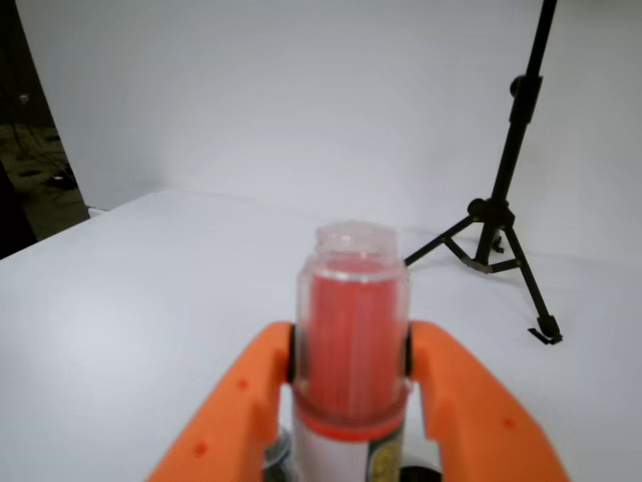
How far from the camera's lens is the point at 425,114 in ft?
1.411

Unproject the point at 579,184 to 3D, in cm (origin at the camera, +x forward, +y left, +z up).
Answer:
(40.5, -29.2, 7.4)

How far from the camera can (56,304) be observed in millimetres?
369

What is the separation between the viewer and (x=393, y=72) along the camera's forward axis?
421 millimetres

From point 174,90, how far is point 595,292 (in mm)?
649

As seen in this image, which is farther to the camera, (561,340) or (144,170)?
(144,170)

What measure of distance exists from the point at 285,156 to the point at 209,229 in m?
0.161

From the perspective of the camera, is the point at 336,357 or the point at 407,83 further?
the point at 407,83

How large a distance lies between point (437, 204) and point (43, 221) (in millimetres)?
2287

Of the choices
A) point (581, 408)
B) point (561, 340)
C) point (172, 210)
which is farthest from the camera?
point (172, 210)

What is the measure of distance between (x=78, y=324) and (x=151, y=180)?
39.0cm

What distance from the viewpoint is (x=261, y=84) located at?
490 millimetres

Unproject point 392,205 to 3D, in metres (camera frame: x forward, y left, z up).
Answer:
(0.502, -0.089, 0.062)

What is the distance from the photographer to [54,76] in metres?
0.631

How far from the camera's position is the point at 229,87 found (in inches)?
20.11

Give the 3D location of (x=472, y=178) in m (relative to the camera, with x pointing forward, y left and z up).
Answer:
(0.445, -0.182, 0.089)

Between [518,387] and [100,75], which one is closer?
[518,387]

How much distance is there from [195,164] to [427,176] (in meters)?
0.399

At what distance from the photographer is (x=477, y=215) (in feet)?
1.166

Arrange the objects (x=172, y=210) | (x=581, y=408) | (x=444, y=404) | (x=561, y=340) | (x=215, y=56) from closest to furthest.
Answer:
(x=444, y=404), (x=581, y=408), (x=561, y=340), (x=215, y=56), (x=172, y=210)

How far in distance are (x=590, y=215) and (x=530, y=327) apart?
181 mm

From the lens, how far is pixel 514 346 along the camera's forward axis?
0.321 meters

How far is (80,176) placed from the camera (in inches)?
29.09
